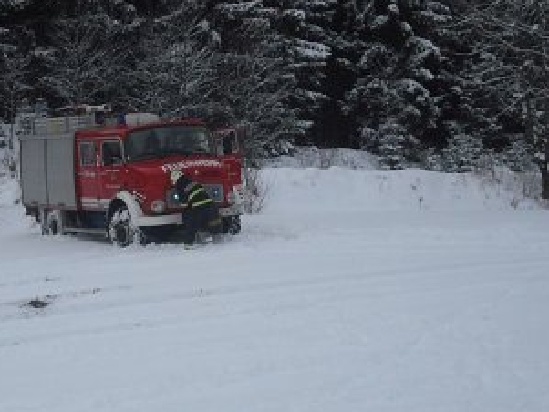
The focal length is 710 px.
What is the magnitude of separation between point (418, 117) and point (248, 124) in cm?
1385

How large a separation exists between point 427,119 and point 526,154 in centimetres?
768

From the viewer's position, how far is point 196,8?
30837mm

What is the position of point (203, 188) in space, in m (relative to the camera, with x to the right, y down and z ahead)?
(-1.32, -0.32, 13.06)

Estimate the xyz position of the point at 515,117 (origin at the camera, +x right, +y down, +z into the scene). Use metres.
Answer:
(11.79, -4.39, 38.11)

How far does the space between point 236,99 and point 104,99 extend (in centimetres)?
525

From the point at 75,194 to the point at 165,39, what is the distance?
47.3 ft

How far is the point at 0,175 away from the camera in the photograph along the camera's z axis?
18.2 m

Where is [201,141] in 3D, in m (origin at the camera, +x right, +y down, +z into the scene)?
(-1.49, -1.31, 14.39)

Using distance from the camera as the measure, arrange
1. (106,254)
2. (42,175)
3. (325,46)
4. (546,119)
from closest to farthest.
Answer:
(106,254), (42,175), (546,119), (325,46)

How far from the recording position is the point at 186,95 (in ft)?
88.2

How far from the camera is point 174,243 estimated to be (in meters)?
13.5

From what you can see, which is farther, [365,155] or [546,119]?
[365,155]

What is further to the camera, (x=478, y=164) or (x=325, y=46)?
(x=325, y=46)

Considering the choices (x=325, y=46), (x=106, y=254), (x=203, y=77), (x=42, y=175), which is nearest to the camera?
(x=106, y=254)

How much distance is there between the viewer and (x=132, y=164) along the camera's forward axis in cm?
1343

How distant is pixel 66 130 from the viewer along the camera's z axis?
15.2 m

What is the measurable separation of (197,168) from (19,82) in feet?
58.0

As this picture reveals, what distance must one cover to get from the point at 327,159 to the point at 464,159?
5.95m

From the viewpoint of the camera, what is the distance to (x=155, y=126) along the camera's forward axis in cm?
1401

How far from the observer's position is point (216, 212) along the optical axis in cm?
1312

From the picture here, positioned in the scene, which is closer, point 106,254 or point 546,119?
point 106,254

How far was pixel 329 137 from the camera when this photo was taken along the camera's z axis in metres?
41.2
